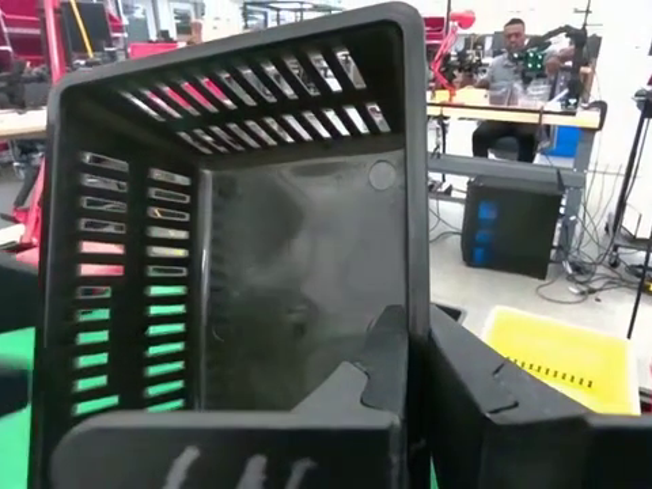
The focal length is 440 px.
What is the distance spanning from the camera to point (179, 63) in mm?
126

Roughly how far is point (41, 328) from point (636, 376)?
14.68 inches

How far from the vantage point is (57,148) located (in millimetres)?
140

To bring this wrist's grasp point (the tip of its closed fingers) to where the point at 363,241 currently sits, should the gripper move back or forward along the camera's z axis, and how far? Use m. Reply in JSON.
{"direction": "forward", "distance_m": 0.038}

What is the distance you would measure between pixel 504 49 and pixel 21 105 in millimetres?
2510

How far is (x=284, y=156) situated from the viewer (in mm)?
162

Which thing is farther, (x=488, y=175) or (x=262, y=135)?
(x=488, y=175)

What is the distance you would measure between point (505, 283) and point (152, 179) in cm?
239.7

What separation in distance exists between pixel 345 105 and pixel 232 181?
2.29 inches

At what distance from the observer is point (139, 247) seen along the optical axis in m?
0.158

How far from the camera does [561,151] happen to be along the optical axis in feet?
8.596

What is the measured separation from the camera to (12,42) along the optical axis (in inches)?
116.22

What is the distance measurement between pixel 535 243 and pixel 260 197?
7.964 feet

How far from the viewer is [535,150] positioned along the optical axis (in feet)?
8.413

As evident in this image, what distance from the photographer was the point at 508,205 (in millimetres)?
2289

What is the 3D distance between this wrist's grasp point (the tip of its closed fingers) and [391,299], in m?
0.031

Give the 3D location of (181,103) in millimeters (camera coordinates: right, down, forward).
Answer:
(-45, -45, 145)

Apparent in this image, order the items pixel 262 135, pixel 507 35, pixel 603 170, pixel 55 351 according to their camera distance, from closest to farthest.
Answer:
pixel 55 351
pixel 262 135
pixel 507 35
pixel 603 170

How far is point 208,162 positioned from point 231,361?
7.6cm

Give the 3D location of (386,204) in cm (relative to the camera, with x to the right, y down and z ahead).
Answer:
(2.0, -1.3, 14.3)

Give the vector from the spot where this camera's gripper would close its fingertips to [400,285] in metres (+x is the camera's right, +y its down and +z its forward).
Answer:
(0.003, -0.006, 0.029)

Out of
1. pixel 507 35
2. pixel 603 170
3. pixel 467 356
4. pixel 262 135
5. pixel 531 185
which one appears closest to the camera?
pixel 467 356

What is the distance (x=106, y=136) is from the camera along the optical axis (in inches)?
5.95

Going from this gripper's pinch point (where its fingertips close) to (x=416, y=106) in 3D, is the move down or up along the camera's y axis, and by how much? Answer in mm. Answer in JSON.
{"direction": "up", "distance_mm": 49}

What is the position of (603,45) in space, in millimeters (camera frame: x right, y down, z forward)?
(1787, -1282, 2683)

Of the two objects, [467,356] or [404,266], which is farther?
[404,266]

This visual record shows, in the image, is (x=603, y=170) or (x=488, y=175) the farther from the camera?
(x=603, y=170)
